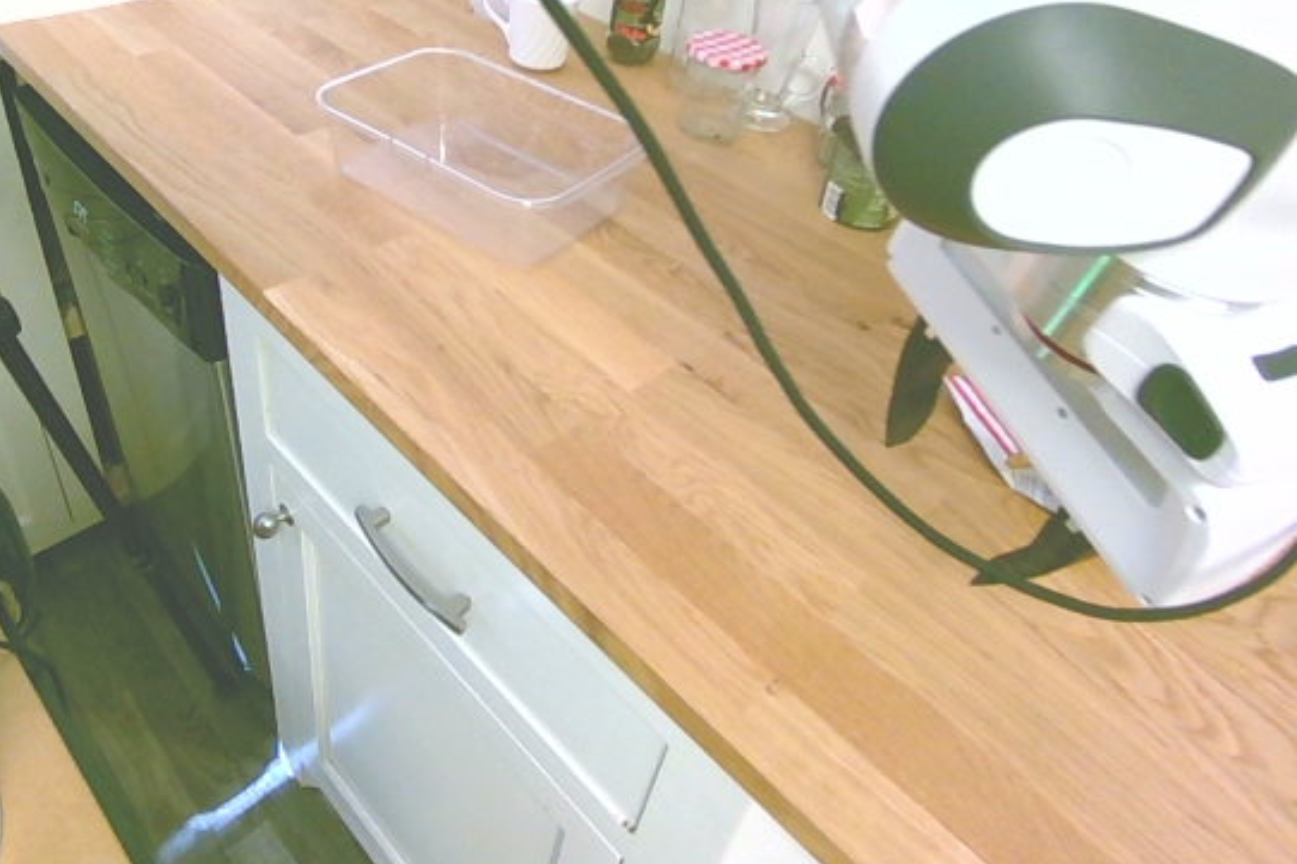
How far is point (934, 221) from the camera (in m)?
0.282
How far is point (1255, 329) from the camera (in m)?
0.314
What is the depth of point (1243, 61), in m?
0.239
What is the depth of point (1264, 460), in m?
0.296
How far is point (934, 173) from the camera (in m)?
0.267
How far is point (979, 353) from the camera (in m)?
0.422
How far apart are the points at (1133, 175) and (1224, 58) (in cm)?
3.4
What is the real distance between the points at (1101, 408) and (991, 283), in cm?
7.0
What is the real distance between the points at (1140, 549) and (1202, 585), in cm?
2.6
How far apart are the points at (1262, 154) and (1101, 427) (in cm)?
15.2
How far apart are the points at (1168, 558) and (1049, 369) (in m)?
0.082
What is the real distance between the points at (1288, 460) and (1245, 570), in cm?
5.9
